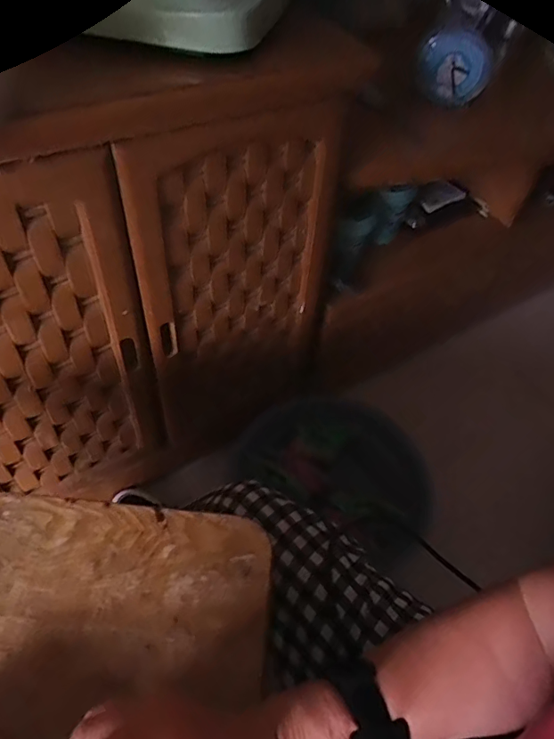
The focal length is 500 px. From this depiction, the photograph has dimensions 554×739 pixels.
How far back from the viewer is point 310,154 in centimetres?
61.3

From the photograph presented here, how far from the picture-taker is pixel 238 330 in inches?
30.45

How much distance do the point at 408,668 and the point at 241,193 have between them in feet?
1.641

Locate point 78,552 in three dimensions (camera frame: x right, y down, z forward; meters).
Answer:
(-0.152, 0.141, 0.383)

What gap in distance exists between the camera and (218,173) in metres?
0.556

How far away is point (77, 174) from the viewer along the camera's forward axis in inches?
18.45

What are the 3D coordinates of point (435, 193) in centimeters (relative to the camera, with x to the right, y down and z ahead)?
(34.4, -38.1, 107.9)

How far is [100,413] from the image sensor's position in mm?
728

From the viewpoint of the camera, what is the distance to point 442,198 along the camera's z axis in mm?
1084

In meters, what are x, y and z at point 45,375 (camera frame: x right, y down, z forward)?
(-0.289, 0.007, 0.623)

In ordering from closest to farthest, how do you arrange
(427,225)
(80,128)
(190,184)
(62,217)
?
(80,128) < (62,217) < (190,184) < (427,225)

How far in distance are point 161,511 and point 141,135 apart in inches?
13.69

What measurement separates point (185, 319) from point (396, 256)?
1.844 feet

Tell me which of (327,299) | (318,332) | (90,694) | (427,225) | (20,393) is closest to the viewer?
(90,694)

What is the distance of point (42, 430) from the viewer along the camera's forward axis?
68.8cm

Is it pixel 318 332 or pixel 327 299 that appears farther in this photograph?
pixel 318 332

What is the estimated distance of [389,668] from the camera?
30.2cm

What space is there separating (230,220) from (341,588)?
0.425m

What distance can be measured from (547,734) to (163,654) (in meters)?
0.239

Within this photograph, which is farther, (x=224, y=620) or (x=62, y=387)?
(x=62, y=387)

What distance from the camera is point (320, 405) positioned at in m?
0.989

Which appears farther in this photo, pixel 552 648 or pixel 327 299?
pixel 327 299

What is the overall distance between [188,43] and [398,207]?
56.5cm
